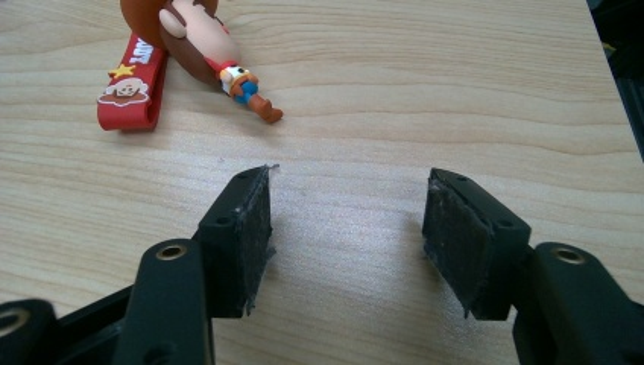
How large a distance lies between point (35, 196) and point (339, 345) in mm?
115

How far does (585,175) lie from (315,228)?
0.335 feet

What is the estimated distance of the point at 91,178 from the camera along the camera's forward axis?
0.389 feet

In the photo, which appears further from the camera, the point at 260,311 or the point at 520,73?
the point at 520,73

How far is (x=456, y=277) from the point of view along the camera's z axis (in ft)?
0.253

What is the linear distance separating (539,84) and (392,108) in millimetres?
68

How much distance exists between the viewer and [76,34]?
158mm

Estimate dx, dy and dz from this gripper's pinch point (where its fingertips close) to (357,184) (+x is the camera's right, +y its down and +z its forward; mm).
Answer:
(4, -6, 6)

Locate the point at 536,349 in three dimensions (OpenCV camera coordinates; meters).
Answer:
(0.041, 0.031, 0.062)

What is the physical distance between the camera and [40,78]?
143mm

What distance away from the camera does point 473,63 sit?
0.150 m

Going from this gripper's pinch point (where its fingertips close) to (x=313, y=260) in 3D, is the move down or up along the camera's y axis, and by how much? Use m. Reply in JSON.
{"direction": "down", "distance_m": 0.018}

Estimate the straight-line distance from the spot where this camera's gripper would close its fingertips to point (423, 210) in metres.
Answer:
0.026

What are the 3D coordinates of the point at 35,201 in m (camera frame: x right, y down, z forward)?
(-0.099, 0.007, 0.114)

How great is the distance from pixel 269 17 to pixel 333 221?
114 mm

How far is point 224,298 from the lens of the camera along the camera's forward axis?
0.229 feet

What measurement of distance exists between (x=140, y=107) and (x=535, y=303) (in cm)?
13.0

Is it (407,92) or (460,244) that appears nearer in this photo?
(460,244)

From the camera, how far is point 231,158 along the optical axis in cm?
12.3

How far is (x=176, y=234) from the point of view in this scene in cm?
10.8

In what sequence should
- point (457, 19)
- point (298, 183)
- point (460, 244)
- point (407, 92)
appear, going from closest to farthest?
point (460, 244) → point (298, 183) → point (407, 92) → point (457, 19)

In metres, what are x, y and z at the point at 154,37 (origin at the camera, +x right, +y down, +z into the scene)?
(-0.068, -0.059, 0.134)

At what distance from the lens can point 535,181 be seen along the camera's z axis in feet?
0.393

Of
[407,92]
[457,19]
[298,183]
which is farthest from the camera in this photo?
[457,19]

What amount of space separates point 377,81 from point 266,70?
0.049m

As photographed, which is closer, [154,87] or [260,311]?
[260,311]

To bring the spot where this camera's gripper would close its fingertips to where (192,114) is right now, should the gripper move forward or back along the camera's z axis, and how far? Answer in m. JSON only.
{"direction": "forward", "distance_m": 0.021}
